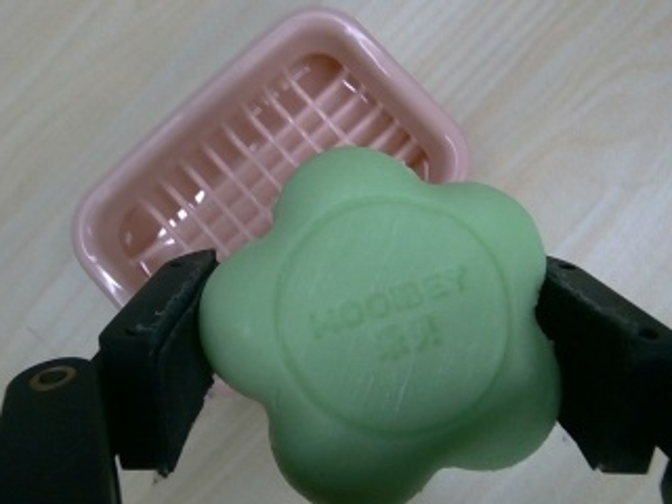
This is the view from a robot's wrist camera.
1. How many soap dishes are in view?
One.
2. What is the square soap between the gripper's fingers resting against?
The soap is flower-shaped, not square.
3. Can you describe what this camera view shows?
A black gripper is holding a green flower-shaped bar of soap with raised or stamped lettering on its face. Behind it, a pink soap dish with a grid-like base sits on a pale wood-grain surface.
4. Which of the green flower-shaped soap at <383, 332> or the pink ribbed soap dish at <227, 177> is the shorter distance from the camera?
the green flower-shaped soap
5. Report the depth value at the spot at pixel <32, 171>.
18.1 cm
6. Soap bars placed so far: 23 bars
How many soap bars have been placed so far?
So far, 23 bars have been placed.
